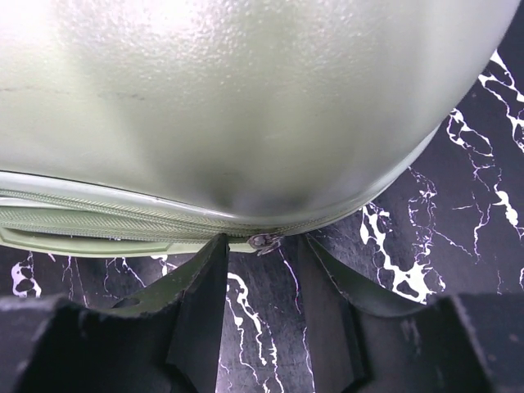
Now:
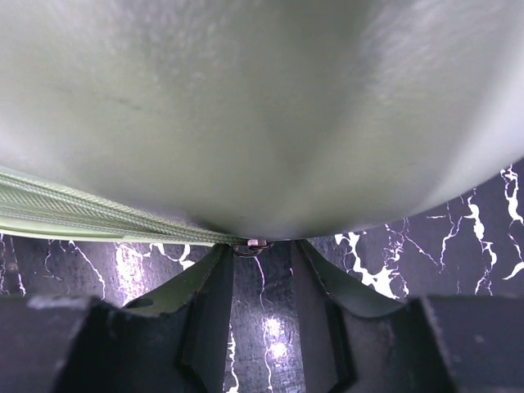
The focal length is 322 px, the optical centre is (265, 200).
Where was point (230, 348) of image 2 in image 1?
[272, 354]
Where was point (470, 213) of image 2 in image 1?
[499, 200]
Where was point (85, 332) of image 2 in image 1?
on the gripper
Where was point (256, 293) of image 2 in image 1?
[291, 298]
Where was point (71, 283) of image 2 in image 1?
hidden
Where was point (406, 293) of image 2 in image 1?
[443, 287]
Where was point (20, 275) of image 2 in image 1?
[85, 296]
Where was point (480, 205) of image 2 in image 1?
[508, 191]
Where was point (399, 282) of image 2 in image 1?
[433, 276]
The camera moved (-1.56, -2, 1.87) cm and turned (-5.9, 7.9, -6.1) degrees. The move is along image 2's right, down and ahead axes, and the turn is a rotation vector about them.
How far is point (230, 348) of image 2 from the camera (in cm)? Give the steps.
Same point in image 1: (272, 354)
Lens distortion: small
Corrected for the turn = (272, 354) rotated by (5.9, -7.9, 6.1) degrees = (214, 314)
Parallax in y = 314 - 348 = -34 px
Pixels from centre = 314 - 200 = 114 px
Depth = (focal length * move down - pixels from centre * move ahead) / parallax = (322 * (-2) - 114 * 1.87) / (-34) = (-644 - 213.18) / (-34) = -857.18 / (-34) = 25.2 cm
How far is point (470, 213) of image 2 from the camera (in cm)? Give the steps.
Same point in image 1: (499, 200)
Lens distortion: small
Corrected for the turn = (499, 200) rotated by (5.9, -7.9, 6.1) degrees = (438, 189)
Parallax in x = 438 - 470 = -32 px
Pixels from centre = 438 - 265 = 173 px
Depth = (focal length * move right - pixels from centre * move ahead) / parallax = (322 * (-1.56) - 173 * 1.87) / (-32) = (-502.32 - 323.51) / (-32) = -825.83 / (-32) = 25.8 cm
